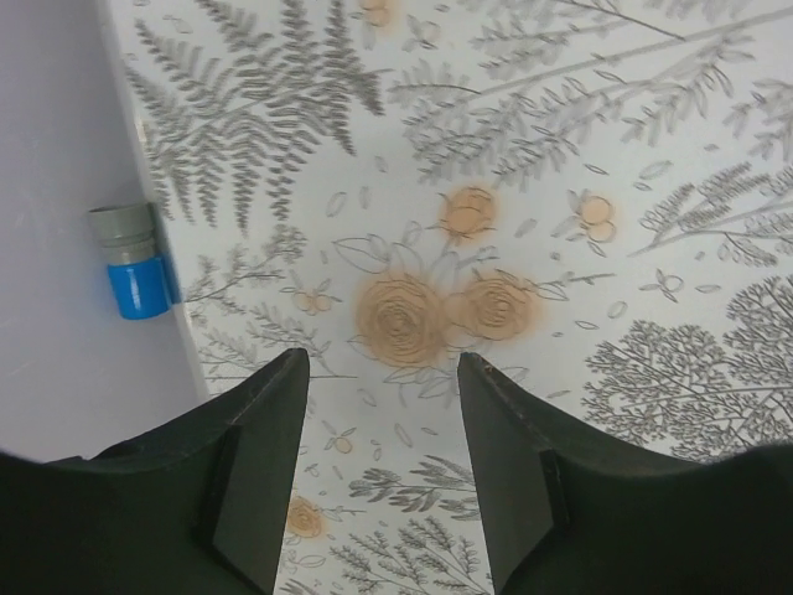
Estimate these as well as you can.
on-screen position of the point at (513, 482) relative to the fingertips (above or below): below
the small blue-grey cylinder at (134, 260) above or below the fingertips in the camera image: above
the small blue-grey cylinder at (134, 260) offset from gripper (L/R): 13 centimeters left
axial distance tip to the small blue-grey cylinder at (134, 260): 10 centimeters
